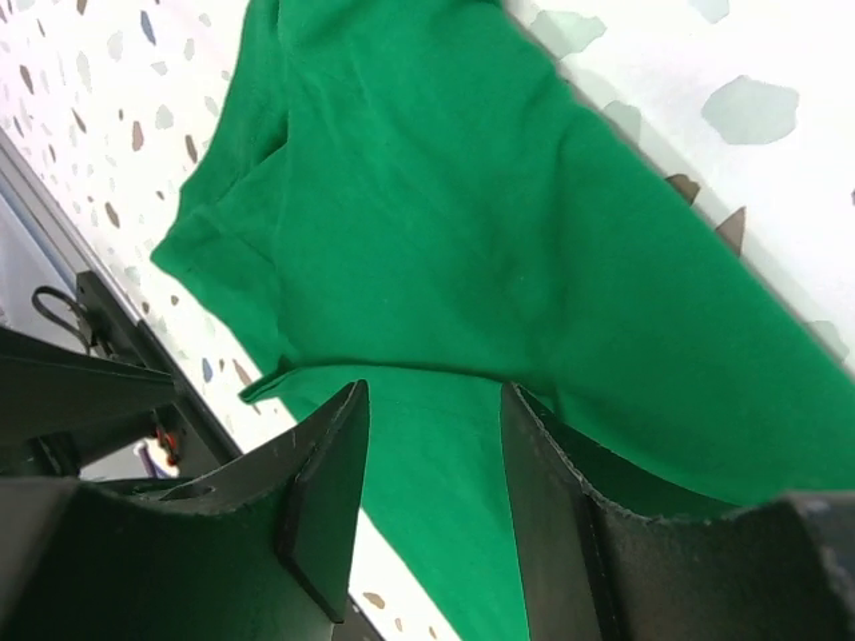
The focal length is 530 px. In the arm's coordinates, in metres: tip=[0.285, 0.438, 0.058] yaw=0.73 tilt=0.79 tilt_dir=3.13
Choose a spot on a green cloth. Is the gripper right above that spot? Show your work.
Green cloth: at (410, 219)
Going straight down, the gripper lands at: (497, 351)
Error right in the image ≈ -0.035 m
Error up in the image ≈ 0.041 m
Image right, in the arm's axes = (cos(yaw), sin(yaw)) = (cos(0.73), sin(0.73)) = (0.745, 0.667)
Image up, in the arm's axes = (-sin(yaw), cos(yaw)) = (-0.667, 0.745)
Move = error right * image right + error up * image up = -0.035 * (0.745, 0.667) + 0.041 * (-0.667, 0.745) = (-0.053, 0.007) m
New position = tip + move = (0.285, 0.438) + (-0.053, 0.007) = (0.232, 0.445) m
Distance to move = sqrt((-0.053)^2 + 0.007^2) = 0.053 m
Lined up (within 0.02 m)? 0.053 >= 0.02, so no
